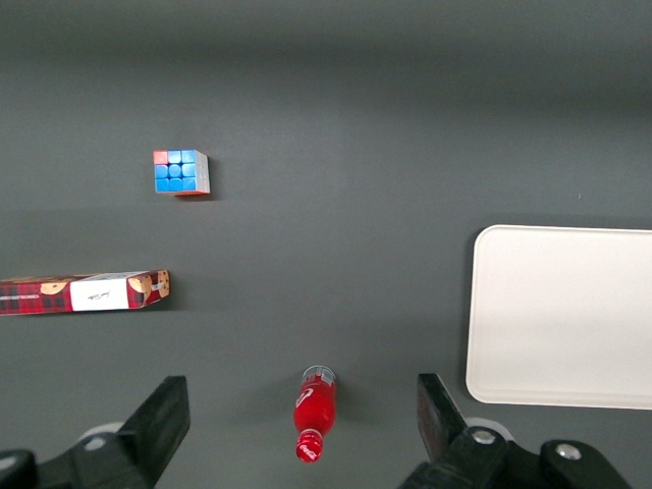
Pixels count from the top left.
[request] Poking the colour cube seen at (x=179, y=168) so it drifts away from the small red bottle seen at (x=316, y=401): left or right side, as the camera sees it?
[reply] Right.
[request] If you guide a person sharing the camera's view toward the colour cube seen at (x=179, y=168) by clock directions, with 12 straight ahead, is it closer to 9 o'clock or 3 o'clock?
[reply] 9 o'clock.
[request] If the items were listed from top to bottom as they appear in the image, would the small red bottle seen at (x=316, y=401) come before the colour cube seen at (x=179, y=168)?
[reply] No.
[request] Treated as a south-up map, would the colour cube seen at (x=179, y=168) lie to the north of the small red bottle seen at (x=316, y=401)?
[reply] No.
